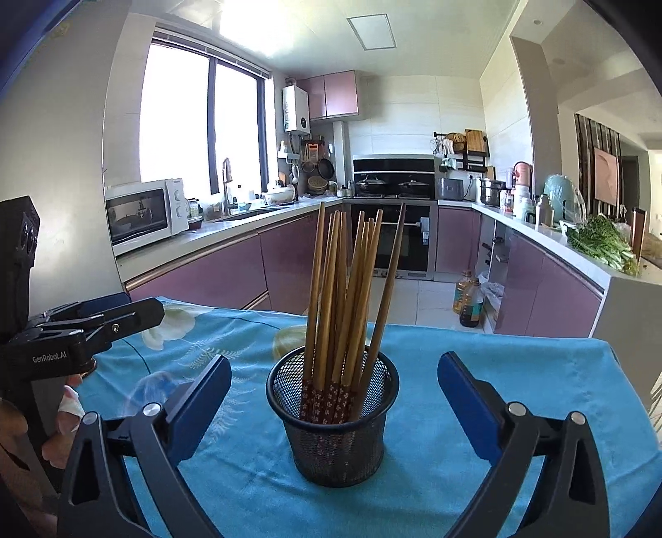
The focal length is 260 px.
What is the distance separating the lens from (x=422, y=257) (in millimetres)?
2329

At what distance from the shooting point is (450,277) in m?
2.30

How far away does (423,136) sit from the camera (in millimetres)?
2316

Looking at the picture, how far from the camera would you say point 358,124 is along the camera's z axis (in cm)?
249.1

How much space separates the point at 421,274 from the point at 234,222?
1.84m

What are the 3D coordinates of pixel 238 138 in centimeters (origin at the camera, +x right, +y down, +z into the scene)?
(-83.1, -130.4, 185.4)

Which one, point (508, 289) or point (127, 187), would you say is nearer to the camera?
point (127, 187)

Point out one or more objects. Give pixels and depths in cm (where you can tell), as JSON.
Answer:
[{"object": "tabletop", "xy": [475, 475], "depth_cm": 14.6}, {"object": "black mesh cup", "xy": [333, 438]}]

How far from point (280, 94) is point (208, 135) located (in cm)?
106.1

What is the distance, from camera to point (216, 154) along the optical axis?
5.294 feet

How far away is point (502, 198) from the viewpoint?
1.53 meters

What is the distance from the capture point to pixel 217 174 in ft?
5.45

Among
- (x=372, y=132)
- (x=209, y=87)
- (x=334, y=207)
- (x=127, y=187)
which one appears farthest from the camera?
(x=372, y=132)

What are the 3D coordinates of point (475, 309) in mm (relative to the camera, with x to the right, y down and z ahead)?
(995, 157, 1577)

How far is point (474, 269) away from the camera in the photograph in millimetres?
2108

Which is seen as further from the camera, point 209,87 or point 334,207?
point 334,207

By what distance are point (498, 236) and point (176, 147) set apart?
220.2cm

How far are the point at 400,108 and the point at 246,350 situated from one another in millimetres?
2971
